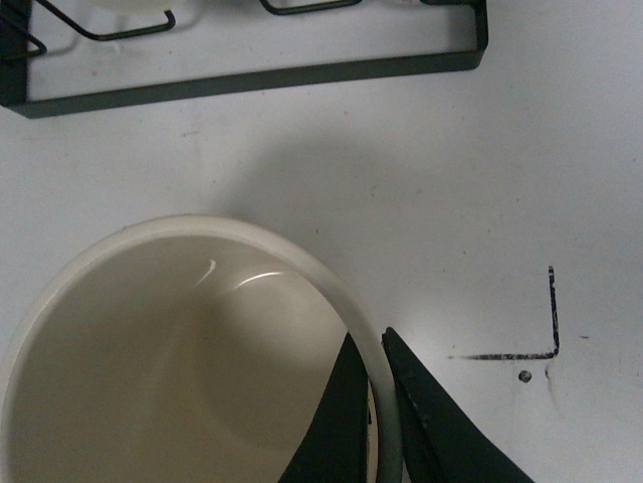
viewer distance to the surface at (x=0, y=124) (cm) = 20.5
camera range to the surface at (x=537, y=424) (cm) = 15.3
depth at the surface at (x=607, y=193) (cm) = 15.9
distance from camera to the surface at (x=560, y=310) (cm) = 15.6
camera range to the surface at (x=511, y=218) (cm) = 16.3
